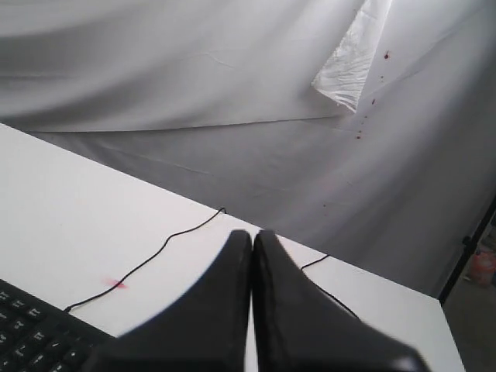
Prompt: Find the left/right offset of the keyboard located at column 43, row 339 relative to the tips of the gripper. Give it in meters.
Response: left by 0.186

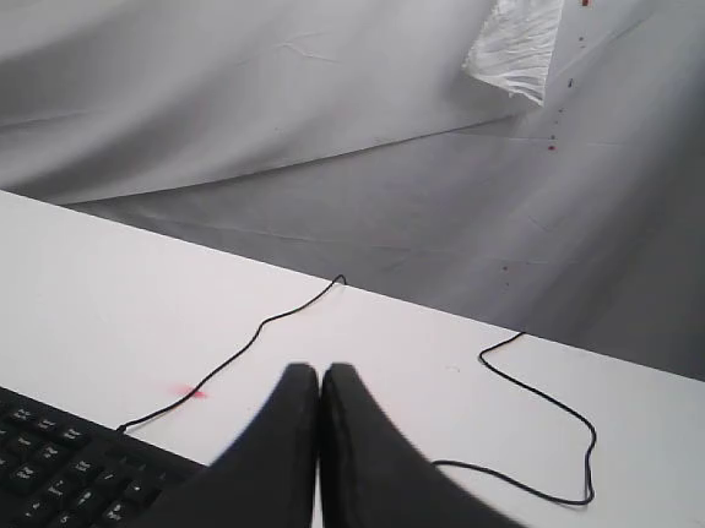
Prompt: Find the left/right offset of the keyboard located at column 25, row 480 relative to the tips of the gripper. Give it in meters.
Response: left by 0.161

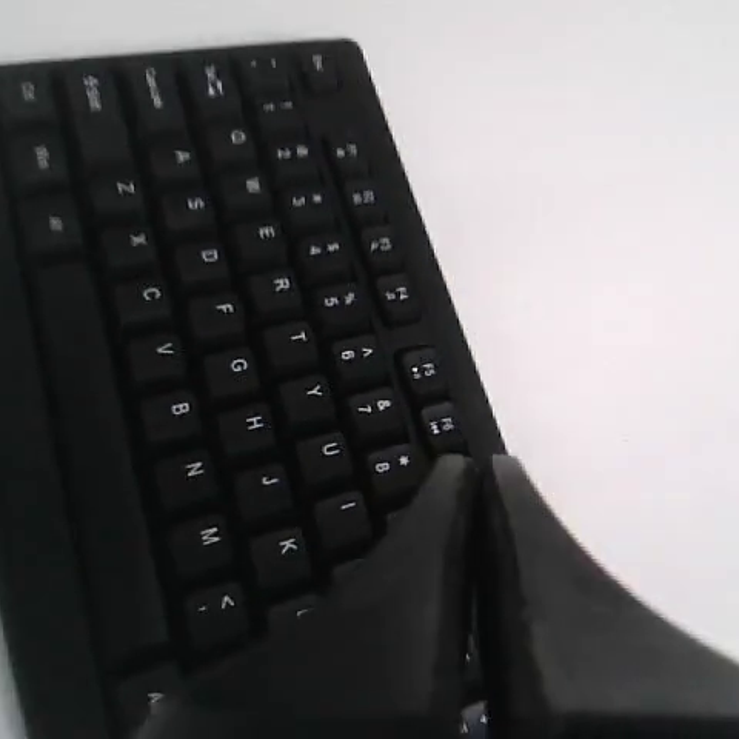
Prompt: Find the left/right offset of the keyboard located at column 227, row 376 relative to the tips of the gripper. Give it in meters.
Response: left by 0.072

